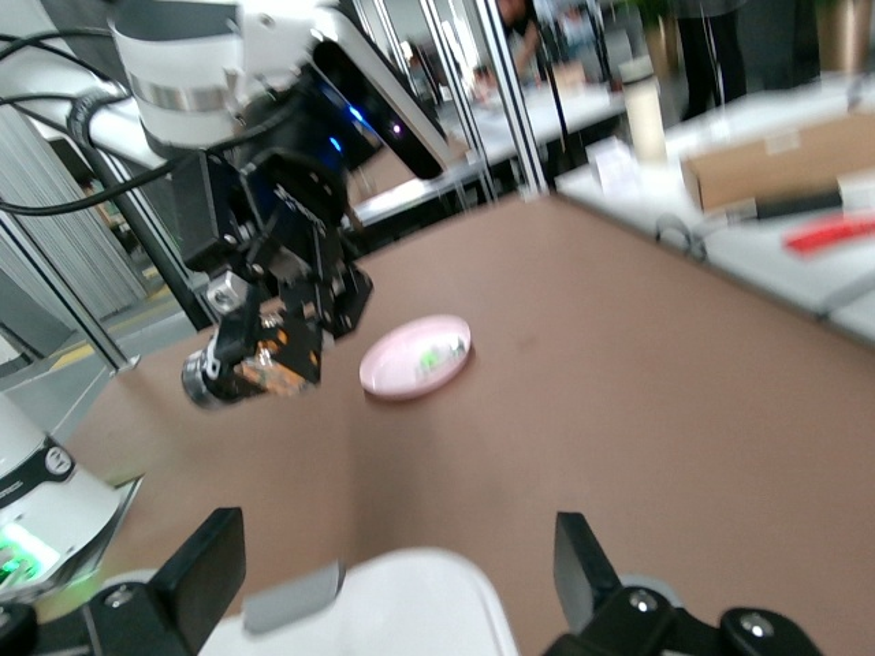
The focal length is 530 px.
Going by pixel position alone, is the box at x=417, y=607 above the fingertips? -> no
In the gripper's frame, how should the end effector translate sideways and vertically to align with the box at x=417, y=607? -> left: 2 millimetres and down: 123 millimetres
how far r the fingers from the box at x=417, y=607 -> 184 millimetres
